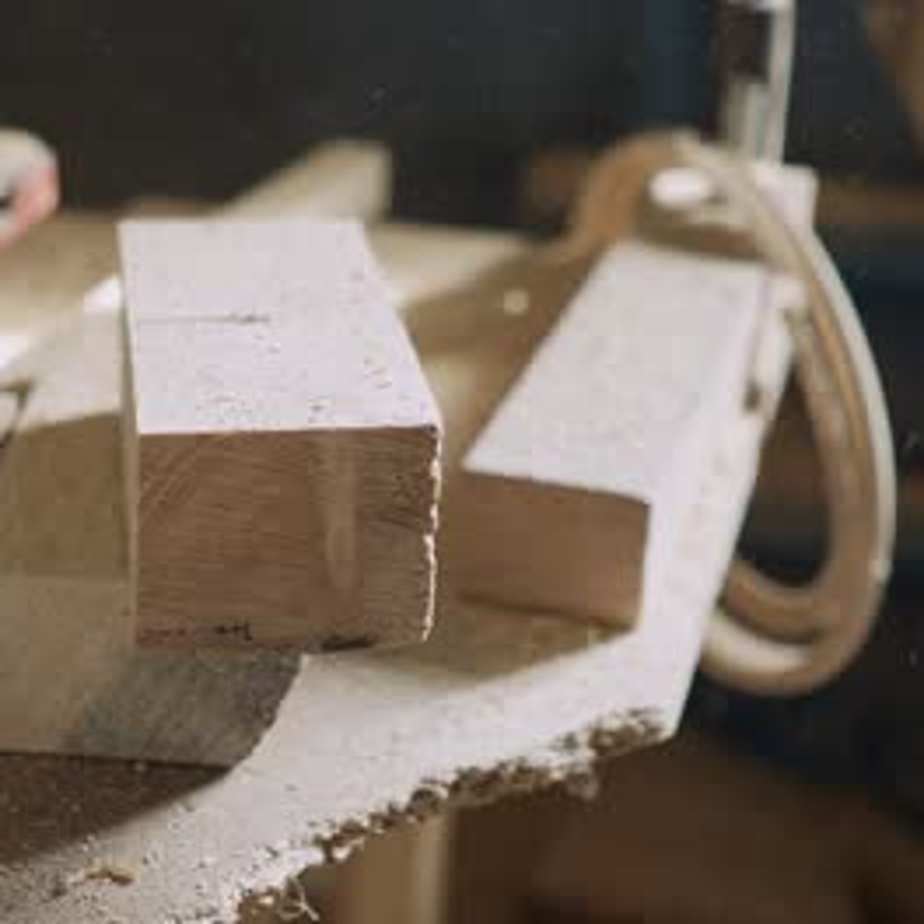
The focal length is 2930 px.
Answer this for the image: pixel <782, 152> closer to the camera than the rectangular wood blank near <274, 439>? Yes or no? No.
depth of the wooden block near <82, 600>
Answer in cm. 105.6 centimeters.
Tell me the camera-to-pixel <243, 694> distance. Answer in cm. 106.3 centimeters.
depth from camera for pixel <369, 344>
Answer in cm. 105.2 centimeters.
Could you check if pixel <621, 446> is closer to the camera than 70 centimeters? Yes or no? No.
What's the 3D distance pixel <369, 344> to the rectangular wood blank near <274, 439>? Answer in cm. 8.7 centimeters.
